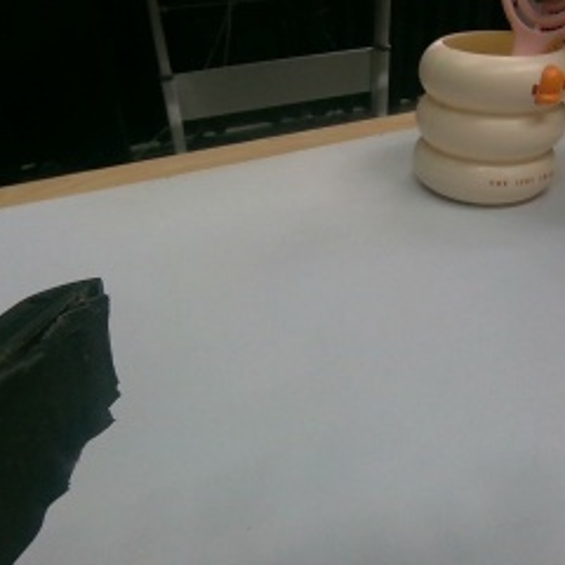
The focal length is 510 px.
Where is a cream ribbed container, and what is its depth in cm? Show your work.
Position in the image: (490, 109)
Endpoints: (423, 101), (560, 134)
Size in the image = √((560 - 423)² + (134 - 101)²) = 141 px
Actual size ≈ 9.1 cm
Depth = focal length × actual size / size in the image = 510 × 9.1 / 141 = 32.9 cm
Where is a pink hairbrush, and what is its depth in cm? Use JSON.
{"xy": [554, 29], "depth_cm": 31.2}
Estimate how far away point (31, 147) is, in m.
1.71
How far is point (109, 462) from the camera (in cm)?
19.8
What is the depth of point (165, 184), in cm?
40.4
